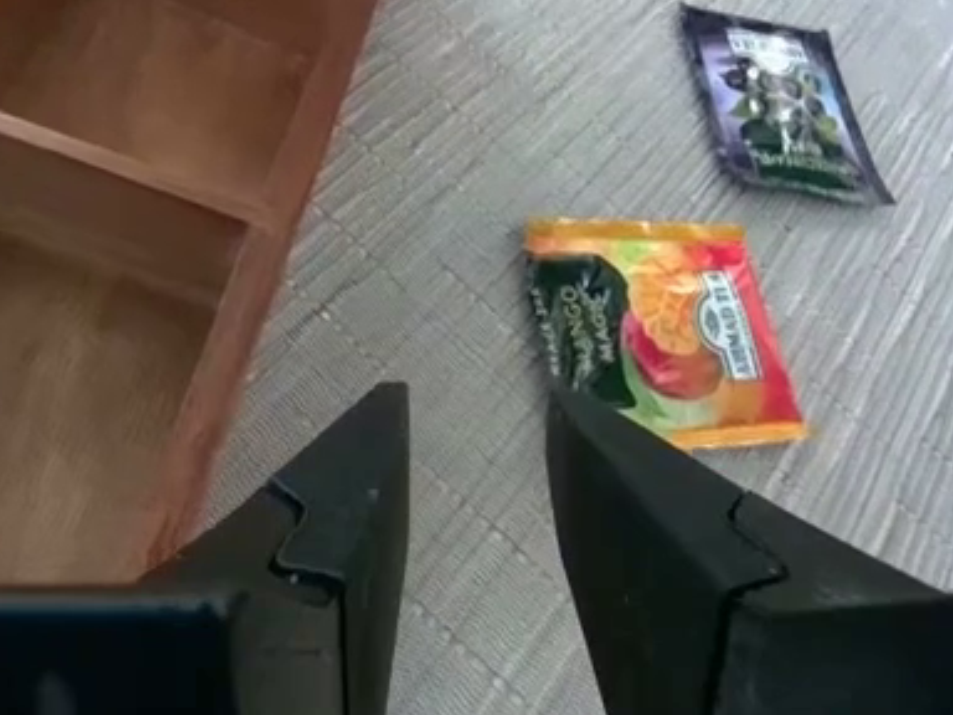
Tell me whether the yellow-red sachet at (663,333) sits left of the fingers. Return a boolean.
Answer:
False
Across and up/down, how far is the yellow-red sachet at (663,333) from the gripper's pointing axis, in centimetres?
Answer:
You'd move 5.4 centimetres right and 2.9 centimetres down.
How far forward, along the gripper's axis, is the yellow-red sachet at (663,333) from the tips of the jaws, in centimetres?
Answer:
The yellow-red sachet at (663,333) is 10.0 centimetres ahead.
